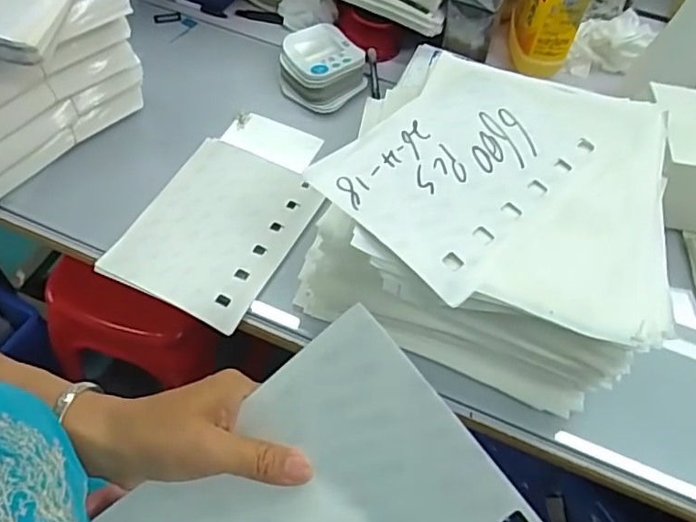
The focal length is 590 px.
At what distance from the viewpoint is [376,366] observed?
0.334 m

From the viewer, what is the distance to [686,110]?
25.72 inches

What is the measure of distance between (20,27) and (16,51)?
2.2 centimetres

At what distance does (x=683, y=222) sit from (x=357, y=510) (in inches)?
21.75

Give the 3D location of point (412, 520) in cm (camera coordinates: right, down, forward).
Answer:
(3.5, 14.2, 33.0)

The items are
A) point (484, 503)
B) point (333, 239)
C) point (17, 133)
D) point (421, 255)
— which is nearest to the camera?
point (484, 503)

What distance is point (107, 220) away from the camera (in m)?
0.671

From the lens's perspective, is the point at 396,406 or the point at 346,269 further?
the point at 346,269

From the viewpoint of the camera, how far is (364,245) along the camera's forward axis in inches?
18.15

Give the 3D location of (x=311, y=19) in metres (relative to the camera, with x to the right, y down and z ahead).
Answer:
(-0.050, -0.336, 0.815)

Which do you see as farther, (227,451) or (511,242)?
(511,242)

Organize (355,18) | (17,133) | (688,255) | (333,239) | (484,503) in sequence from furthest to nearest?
(355,18) > (688,255) > (17,133) > (333,239) > (484,503)

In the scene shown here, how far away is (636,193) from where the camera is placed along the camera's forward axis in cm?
50.9

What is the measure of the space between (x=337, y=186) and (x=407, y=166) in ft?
0.207

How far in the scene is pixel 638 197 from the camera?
50.7 cm

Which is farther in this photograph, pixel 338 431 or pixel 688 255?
pixel 688 255

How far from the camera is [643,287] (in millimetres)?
462

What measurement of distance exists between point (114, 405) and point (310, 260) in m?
0.266

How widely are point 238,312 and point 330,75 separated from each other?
33.7cm

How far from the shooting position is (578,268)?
46.2cm

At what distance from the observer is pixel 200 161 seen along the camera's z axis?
2.304 feet

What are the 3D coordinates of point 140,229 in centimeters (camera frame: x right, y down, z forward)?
(-22.8, -3.5, 64.7)

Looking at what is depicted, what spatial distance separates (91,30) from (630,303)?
59.4 cm
